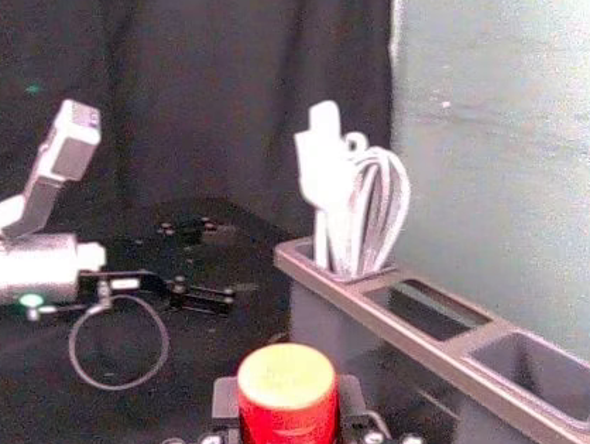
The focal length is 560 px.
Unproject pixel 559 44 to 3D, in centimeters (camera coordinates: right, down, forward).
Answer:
(35.9, -24.2, 77.2)

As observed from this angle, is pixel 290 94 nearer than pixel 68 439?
No

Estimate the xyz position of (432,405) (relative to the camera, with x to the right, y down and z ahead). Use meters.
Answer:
(0.116, 0.156, 0.493)

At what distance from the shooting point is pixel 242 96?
3.073 feet

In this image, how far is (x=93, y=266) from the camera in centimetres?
44.5

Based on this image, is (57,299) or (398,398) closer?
(57,299)

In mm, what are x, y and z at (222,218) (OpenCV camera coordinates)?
(-118, -6, 891)

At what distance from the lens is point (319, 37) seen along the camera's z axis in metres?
0.939

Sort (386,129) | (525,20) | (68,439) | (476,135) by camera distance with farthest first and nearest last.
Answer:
(386,129)
(476,135)
(525,20)
(68,439)

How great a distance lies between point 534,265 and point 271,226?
40.1cm

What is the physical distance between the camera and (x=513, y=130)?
2.792ft

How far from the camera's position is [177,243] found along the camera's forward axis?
1.667 feet

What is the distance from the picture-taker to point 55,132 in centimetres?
36.0

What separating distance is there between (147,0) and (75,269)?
1.728 feet

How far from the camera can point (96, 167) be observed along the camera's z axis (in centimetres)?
84.9

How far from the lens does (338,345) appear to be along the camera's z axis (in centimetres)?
37.6

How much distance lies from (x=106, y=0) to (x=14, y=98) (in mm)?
194

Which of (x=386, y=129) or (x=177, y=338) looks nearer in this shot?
(x=177, y=338)

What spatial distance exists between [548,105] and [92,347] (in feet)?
2.227

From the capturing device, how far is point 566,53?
769mm

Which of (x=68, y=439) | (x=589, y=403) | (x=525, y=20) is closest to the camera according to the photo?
(x=589, y=403)

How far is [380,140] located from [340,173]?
652mm

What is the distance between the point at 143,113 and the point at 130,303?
36.4cm
